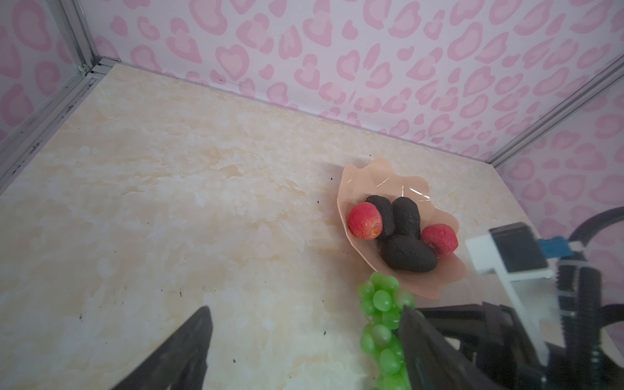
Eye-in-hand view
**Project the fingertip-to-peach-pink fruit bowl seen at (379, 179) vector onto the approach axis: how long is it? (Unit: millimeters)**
362 mm.

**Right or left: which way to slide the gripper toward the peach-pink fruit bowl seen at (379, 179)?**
Right.

